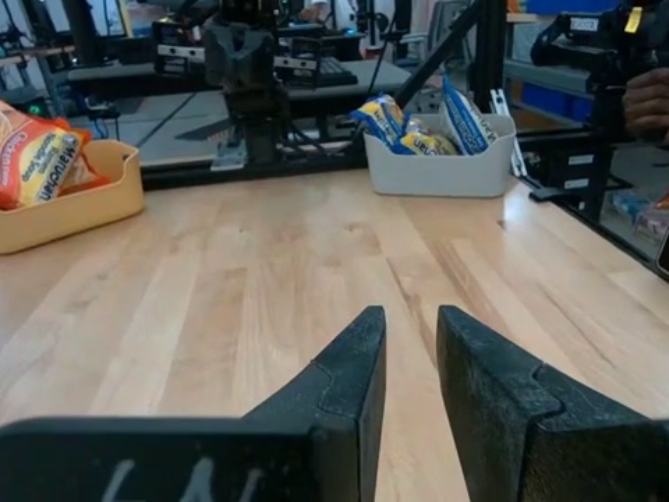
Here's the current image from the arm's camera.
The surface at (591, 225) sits 19.1 inches from the camera.
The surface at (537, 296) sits 14.6 inches from the camera.
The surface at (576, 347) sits 12.2 inches from the camera.
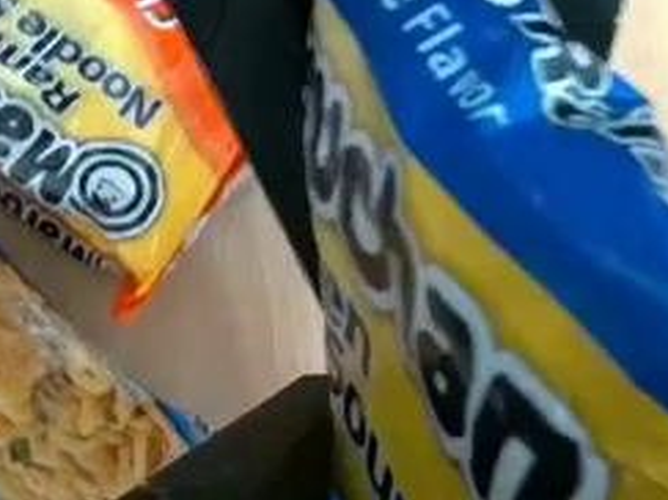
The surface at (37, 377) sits 7.1 inches from the camera.
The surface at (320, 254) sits 3.9 inches from the camera.
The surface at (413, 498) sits 3.1 inches from the camera.
